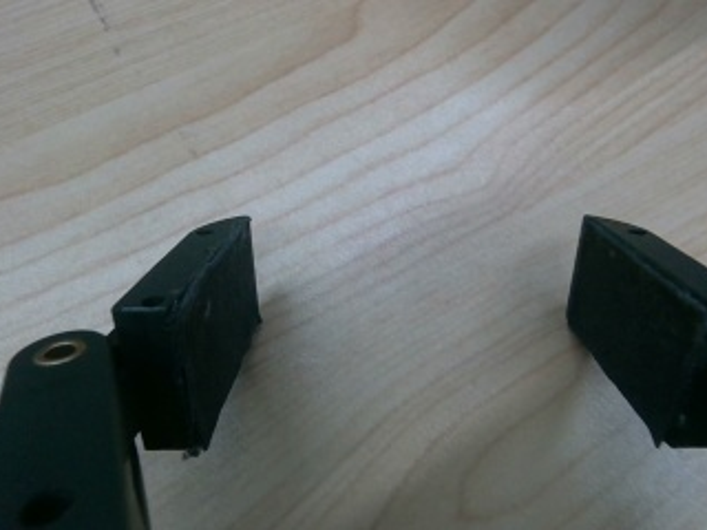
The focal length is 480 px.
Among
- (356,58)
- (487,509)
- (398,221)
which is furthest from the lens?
(356,58)

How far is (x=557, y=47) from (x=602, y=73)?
0.049ft

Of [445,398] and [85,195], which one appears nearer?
[445,398]

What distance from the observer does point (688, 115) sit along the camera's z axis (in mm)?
121

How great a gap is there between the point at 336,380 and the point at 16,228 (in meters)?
0.086

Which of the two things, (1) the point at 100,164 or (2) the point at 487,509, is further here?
(1) the point at 100,164

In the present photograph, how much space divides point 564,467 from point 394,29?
0.122 metres

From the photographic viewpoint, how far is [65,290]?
0.112 metres

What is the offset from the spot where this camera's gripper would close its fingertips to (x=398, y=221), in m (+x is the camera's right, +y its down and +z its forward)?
(0.000, -0.006, 0.007)

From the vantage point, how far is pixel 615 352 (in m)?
0.079

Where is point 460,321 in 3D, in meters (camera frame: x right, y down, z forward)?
(0.023, 0.012, 0.103)

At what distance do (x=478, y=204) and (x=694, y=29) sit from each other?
3.56 inches

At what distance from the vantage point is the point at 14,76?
140 mm

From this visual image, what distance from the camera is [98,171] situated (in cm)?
12.5

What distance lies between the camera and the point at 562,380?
0.097 metres

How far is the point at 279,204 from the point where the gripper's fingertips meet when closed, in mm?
33

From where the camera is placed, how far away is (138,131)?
129 mm

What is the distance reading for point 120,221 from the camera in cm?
11.9

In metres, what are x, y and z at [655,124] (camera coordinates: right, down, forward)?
(0.079, -0.037, 0.120)

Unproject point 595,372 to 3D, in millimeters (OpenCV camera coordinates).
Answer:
(51, 22, 97)

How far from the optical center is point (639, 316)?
7.3 centimetres

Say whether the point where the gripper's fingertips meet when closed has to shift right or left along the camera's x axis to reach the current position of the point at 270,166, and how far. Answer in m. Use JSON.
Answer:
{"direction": "left", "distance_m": 0.032}

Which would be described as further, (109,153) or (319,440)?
(109,153)

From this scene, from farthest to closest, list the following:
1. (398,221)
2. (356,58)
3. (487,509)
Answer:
(356,58), (398,221), (487,509)

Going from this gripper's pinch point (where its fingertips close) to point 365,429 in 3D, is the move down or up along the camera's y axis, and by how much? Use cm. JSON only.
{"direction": "down", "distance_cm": 3.8}

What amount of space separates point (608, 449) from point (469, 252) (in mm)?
49

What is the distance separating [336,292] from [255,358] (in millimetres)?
22
